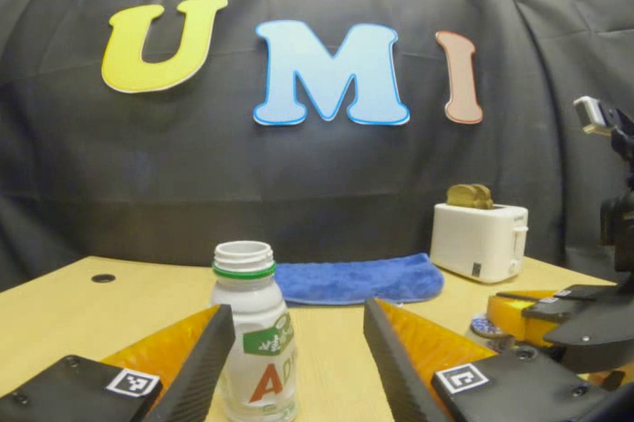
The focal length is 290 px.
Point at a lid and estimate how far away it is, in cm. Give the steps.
Position in the image: (243, 257)
Edge pixels: (213, 259), (273, 259)
Span in pixels = 273 − 213 = 60 px
True span ≈ 3.7 cm
Depth = focal length × true span / span in pixels = 290 × 3.7 / 60 = 17.9 cm
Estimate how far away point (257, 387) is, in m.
0.15
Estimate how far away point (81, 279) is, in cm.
49.3
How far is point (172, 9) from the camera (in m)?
0.64
